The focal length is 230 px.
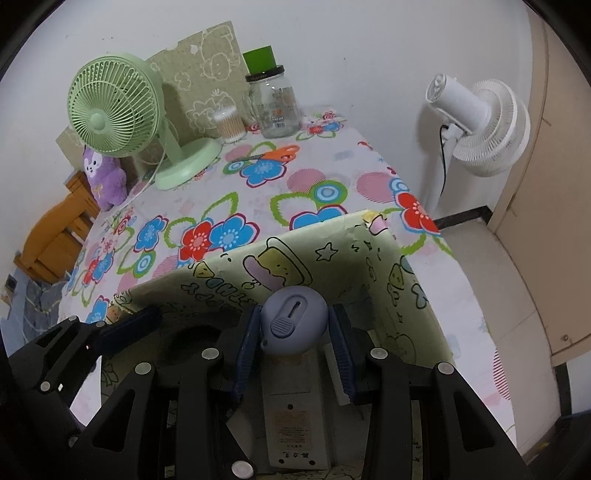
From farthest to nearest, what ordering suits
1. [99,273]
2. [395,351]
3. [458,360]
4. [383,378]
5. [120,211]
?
1. [120,211]
2. [99,273]
3. [458,360]
4. [395,351]
5. [383,378]

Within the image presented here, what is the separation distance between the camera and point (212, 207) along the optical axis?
12.58 inches

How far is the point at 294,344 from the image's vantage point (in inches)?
4.38

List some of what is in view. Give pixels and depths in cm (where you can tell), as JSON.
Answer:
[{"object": "desk", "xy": [332, 177], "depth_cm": 29.4}, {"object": "purple plush toy", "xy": [105, 177], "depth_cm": 39.8}, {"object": "green fan", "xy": [114, 107]}]

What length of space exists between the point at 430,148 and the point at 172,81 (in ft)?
2.531

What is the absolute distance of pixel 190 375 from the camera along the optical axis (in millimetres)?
63

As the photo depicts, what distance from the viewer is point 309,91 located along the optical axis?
1.455ft

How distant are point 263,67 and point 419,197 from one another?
0.735 metres

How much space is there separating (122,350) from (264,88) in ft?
1.373

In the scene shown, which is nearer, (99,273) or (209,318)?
(209,318)

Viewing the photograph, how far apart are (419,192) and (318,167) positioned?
632 millimetres

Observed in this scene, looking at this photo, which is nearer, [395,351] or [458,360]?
[395,351]

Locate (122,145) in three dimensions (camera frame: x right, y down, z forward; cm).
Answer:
(-29.6, -18.6, 27.6)

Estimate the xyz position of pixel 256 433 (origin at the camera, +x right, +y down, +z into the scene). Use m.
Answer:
(-0.027, 0.129, 0.123)

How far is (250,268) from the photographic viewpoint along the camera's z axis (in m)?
0.129

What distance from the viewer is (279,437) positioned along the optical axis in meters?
0.117

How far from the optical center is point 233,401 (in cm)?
6.4

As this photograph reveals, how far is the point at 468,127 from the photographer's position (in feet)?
1.177
